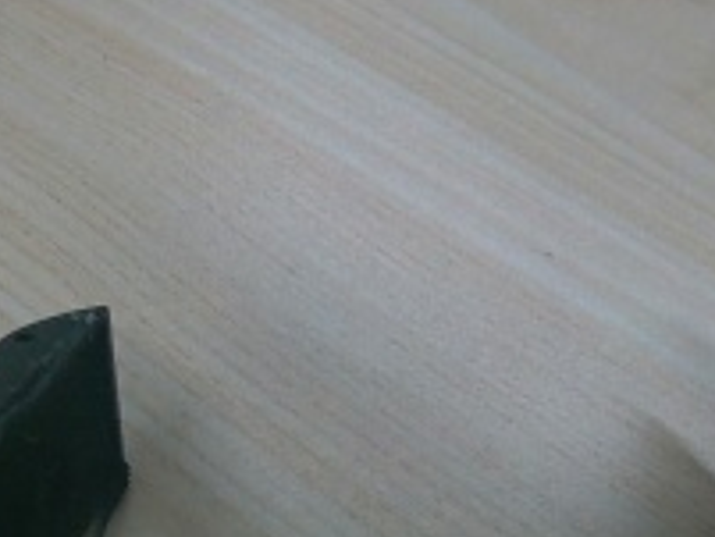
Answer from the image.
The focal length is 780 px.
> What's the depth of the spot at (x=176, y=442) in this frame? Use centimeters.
Looks like 10 cm.
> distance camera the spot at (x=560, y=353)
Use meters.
Around 0.11 m.
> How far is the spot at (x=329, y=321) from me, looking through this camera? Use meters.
About 0.11 m.
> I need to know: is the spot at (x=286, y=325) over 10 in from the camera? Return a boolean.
False
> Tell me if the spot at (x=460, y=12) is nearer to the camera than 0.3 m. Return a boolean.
True
